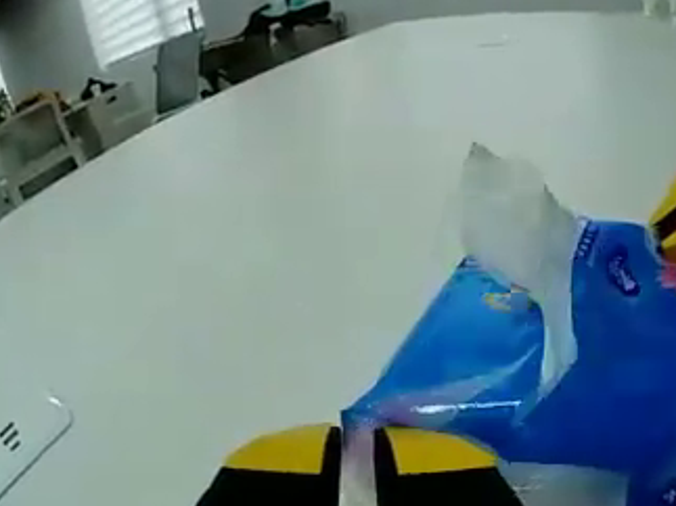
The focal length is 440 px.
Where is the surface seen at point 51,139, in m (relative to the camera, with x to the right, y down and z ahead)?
(-1.691, -0.624, 2.140)

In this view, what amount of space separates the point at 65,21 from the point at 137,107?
196.2 cm

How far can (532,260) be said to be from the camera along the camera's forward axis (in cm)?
12.4

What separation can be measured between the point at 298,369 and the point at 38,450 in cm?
16.4

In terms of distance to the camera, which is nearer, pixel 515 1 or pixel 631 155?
pixel 631 155

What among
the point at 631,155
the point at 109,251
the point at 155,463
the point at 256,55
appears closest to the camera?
the point at 155,463

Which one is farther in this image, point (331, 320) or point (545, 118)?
point (545, 118)

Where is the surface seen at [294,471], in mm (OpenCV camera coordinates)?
(-10, 47, 87)

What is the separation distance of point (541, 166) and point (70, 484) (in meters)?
0.382

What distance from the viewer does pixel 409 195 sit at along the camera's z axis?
1.091ft

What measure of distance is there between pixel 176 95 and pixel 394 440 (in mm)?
2437

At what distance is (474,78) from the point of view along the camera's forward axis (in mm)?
579

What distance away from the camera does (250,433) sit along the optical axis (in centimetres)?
18.5

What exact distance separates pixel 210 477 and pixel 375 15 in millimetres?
2255

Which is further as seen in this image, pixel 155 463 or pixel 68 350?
pixel 68 350

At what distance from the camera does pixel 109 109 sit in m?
2.519

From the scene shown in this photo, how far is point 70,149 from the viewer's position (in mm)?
2191

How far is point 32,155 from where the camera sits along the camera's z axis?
2112mm

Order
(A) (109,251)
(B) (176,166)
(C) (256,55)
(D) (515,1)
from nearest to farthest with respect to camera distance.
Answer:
(A) (109,251) < (B) (176,166) < (D) (515,1) < (C) (256,55)

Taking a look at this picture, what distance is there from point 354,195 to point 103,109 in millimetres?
2744

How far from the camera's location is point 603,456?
0.288 feet

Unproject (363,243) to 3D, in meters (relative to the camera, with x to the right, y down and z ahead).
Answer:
(0.016, -0.006, 0.292)

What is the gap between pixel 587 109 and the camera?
400 mm
